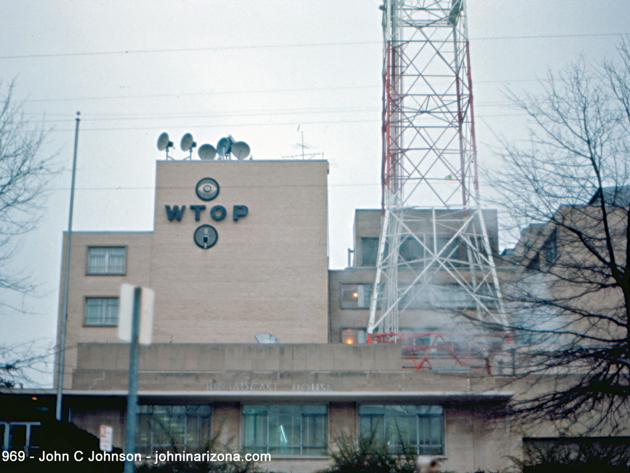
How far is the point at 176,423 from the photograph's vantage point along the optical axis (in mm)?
28148

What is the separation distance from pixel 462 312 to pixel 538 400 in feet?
8.44

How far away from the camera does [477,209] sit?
35435 mm

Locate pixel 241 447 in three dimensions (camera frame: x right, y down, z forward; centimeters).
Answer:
(-275, 791, 2690)

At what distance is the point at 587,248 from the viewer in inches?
553

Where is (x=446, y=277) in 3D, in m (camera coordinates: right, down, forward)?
(7.98, 2.49, 43.59)

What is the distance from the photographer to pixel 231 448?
2579 cm

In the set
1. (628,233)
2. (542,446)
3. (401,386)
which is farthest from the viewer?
(401,386)

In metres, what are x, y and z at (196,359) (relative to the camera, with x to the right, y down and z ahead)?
(-4.80, 4.95, 28.95)

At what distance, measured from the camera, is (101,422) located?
1094 inches

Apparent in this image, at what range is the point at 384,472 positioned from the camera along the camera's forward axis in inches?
716

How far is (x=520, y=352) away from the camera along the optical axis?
47.7ft

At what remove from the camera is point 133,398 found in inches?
286

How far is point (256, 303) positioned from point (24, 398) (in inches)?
721

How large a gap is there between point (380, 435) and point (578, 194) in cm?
1471

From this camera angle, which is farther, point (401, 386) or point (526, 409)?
point (401, 386)

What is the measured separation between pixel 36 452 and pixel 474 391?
1578 centimetres

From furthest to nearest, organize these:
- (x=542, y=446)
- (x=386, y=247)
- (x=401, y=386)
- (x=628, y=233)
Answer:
(x=386, y=247) > (x=401, y=386) > (x=542, y=446) > (x=628, y=233)

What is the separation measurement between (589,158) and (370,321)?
75.9 feet

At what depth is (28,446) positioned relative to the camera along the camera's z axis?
93.3ft

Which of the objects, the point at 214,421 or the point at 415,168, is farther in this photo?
the point at 415,168

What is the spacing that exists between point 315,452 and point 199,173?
23096 millimetres

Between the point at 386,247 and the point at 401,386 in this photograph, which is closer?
the point at 401,386
